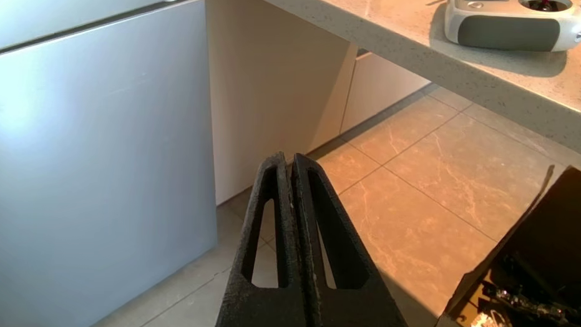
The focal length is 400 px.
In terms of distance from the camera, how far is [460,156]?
1606mm

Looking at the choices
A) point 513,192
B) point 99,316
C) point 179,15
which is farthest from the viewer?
point 513,192

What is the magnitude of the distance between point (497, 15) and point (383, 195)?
3.260 feet

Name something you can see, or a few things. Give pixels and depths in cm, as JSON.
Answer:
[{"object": "white remote", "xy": [510, 9], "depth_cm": 48.3}, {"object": "floor tiles", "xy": [415, 203], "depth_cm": 141.8}, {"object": "desk", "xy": [354, 22], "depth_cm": 56.9}]

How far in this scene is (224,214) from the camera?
1.29m

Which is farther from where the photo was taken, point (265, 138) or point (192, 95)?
point (265, 138)

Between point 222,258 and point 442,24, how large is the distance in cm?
88.6

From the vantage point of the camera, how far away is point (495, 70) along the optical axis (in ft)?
1.57

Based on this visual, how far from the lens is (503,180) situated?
1.53 metres

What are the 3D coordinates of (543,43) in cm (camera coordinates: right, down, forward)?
(28.1, -13.4, 47.8)

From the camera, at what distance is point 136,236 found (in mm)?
925

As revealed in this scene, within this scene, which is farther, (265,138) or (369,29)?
(265,138)

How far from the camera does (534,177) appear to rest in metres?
1.55

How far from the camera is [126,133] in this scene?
75.1cm

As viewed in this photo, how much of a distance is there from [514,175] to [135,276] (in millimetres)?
1371

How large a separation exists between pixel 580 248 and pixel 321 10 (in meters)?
0.97

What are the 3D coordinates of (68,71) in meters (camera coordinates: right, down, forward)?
(-0.354, -0.147, 0.611)

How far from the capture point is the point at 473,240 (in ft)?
4.33
